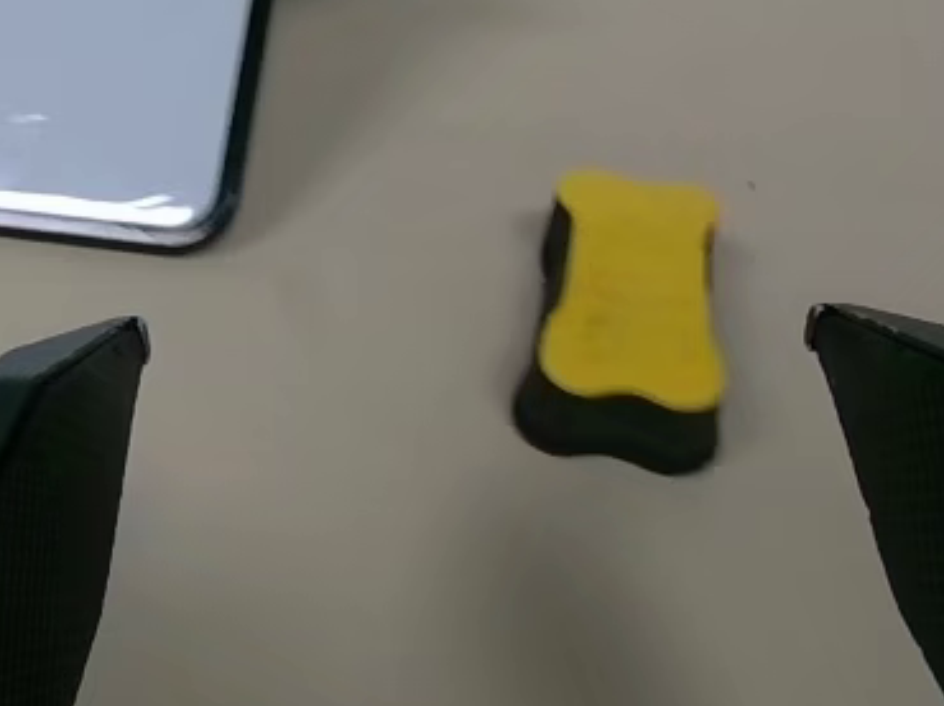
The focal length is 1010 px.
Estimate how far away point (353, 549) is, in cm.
17.3
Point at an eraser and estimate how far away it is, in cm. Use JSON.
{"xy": [623, 378], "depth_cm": 18.6}
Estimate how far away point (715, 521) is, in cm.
18.1
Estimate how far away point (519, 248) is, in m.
0.236
